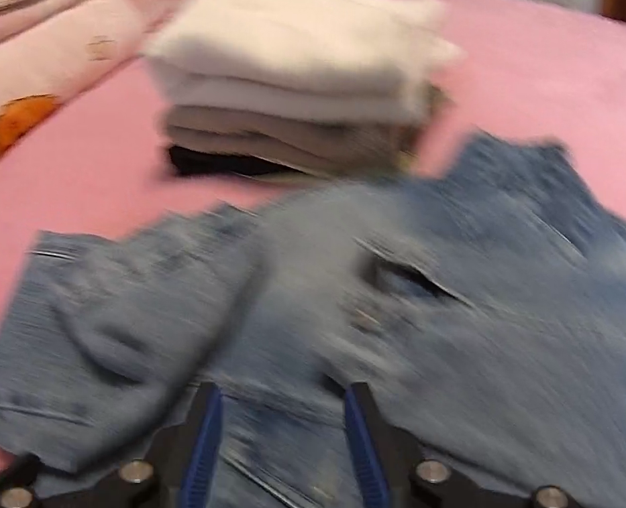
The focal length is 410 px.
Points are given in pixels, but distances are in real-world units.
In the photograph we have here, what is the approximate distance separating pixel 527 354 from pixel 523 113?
36.4 cm

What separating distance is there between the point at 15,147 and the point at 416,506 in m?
0.827

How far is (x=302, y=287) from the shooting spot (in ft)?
0.941

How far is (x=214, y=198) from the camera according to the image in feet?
1.330

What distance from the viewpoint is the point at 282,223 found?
33.0cm

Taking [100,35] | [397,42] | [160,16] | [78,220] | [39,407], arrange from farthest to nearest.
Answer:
1. [160,16]
2. [100,35]
3. [78,220]
4. [397,42]
5. [39,407]

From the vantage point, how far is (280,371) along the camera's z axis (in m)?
0.243

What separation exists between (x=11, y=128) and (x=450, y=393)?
807 millimetres

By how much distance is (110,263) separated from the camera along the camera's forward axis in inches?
11.57

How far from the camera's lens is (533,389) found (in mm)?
218

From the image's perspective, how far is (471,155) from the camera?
0.364 metres

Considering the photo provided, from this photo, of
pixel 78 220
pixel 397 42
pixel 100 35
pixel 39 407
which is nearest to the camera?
pixel 39 407

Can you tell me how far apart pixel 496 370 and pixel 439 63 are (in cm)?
34.2

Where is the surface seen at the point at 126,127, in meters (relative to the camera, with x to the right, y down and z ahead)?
(-0.284, -0.203, 0.568)

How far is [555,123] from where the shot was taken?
0.443 m

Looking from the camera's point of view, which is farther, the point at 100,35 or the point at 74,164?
the point at 100,35

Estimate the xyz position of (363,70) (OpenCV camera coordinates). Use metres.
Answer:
(0.043, -0.150, 0.308)

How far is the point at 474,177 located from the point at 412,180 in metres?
0.061

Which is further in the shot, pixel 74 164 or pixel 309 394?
pixel 74 164

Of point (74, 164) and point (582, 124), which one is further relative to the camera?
point (74, 164)

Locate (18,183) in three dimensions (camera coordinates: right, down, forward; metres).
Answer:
(-0.447, -0.118, 0.506)

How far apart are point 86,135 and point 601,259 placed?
2.290 ft

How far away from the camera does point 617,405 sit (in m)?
0.198
